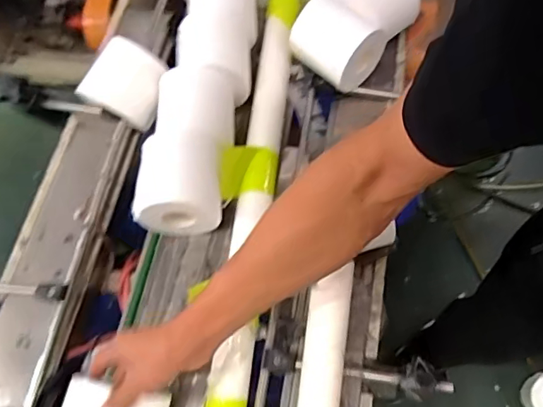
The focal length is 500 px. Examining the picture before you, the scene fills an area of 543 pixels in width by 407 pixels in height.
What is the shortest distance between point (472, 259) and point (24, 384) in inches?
45.37

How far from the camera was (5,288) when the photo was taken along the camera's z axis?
2.157ft

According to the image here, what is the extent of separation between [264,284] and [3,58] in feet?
5.13

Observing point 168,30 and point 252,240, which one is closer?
point 252,240

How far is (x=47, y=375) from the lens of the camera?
63.5 centimetres

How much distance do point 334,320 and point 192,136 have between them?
11.10 inches

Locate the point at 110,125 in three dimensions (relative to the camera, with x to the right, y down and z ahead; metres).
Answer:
(-0.250, -0.123, 0.806)

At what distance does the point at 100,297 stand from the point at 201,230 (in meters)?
0.18

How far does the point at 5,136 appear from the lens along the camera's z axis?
1.55 meters

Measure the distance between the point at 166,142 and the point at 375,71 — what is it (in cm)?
36.1

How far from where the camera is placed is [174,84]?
67.1 cm

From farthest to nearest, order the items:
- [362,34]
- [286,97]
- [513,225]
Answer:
1. [513,225]
2. [286,97]
3. [362,34]

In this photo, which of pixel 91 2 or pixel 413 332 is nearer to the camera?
pixel 91 2

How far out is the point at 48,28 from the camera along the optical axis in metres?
1.63

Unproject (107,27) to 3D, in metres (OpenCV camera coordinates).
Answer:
(-0.289, -0.312, 0.911)

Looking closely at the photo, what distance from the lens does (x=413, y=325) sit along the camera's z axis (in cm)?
137.5

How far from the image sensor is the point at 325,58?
2.295 feet

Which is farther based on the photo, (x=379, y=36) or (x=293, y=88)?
(x=293, y=88)

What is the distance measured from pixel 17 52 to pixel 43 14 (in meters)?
0.21

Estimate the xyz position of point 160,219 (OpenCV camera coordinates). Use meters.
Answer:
(-0.140, 0.021, 0.650)

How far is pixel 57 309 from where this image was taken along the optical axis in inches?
25.34

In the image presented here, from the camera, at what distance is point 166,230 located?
0.68 metres

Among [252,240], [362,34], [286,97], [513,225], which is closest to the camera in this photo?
[252,240]
